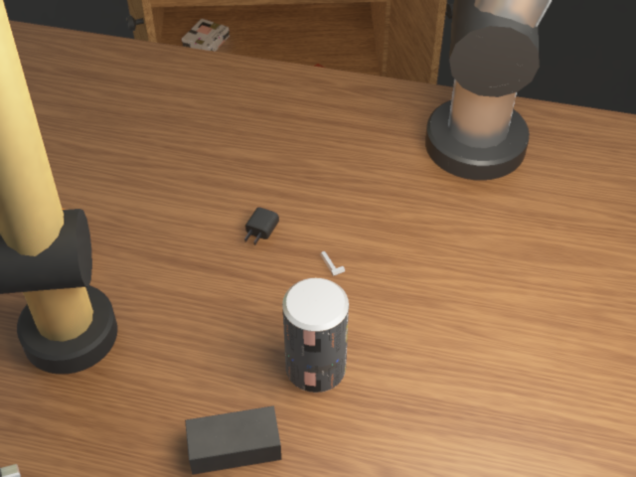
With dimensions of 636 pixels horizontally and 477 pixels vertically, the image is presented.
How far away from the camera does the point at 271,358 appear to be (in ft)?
3.308

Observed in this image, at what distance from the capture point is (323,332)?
89.2cm

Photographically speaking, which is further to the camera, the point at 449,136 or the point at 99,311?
the point at 449,136

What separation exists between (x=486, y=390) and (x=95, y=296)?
1.452 feet

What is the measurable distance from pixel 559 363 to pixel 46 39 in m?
0.896

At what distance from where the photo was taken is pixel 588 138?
124.1 centimetres

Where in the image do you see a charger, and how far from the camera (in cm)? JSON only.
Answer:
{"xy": [261, 224], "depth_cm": 111.2}

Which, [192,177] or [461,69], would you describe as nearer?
[461,69]

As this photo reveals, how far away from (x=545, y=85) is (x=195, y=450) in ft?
6.117

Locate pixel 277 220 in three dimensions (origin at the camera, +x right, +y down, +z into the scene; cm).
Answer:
(-5.0, -2.3, 112.7)

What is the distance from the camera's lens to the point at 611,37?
103.69 inches

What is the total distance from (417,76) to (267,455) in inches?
42.60

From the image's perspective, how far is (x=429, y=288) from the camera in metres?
1.072

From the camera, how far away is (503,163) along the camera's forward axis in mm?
1167

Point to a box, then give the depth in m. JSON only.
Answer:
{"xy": [233, 439], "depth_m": 0.906}

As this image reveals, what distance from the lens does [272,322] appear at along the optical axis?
1040 millimetres

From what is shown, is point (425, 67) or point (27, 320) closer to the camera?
point (27, 320)

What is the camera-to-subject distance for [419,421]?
0.956m

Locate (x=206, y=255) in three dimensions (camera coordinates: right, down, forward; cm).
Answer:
(-13.5, 2.1, 110.5)
